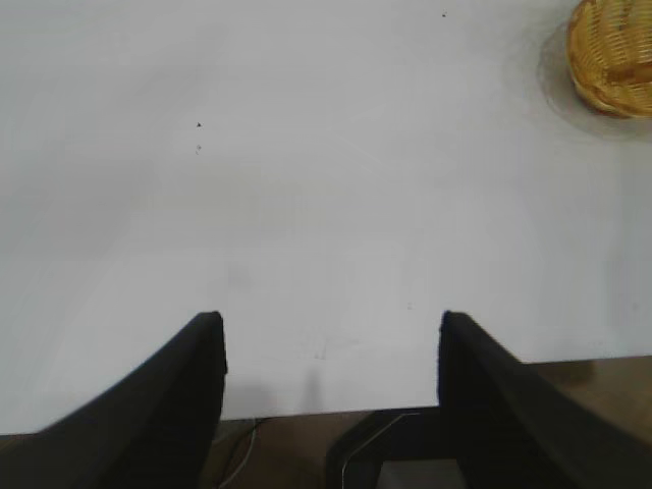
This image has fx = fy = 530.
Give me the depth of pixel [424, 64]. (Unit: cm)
42.6
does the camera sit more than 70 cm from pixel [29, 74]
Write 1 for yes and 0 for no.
0
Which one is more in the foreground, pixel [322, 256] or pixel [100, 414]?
pixel [100, 414]
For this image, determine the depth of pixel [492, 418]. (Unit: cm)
8.9
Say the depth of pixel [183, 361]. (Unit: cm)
9.5
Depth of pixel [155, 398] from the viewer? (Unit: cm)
8.3
